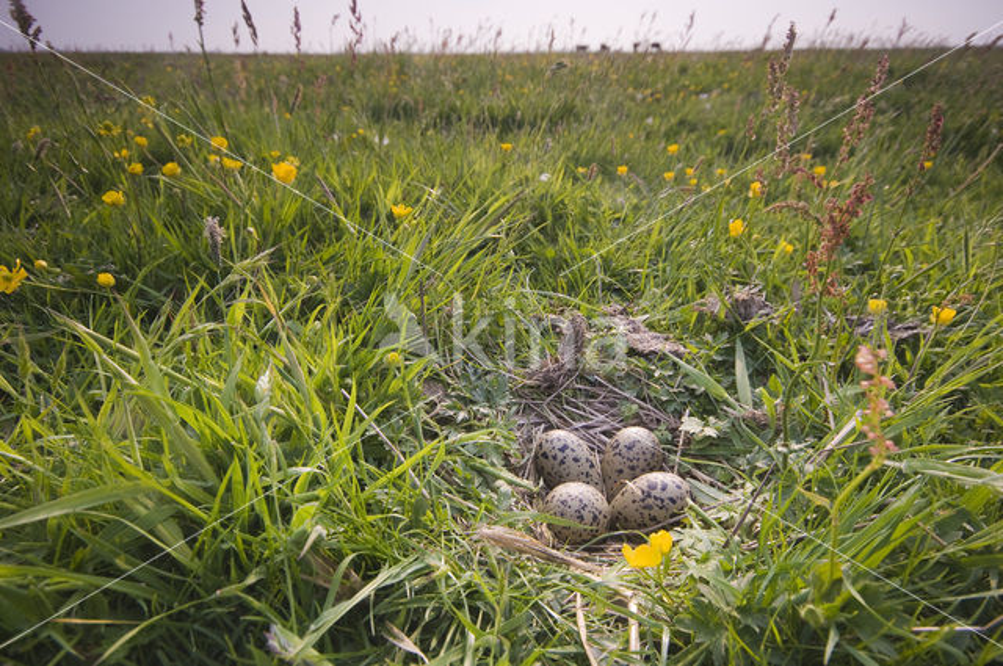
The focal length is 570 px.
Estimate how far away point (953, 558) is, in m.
0.25
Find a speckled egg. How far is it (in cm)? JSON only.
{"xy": [649, 500], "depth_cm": 32.6}
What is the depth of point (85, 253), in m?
0.40
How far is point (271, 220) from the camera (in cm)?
43.6
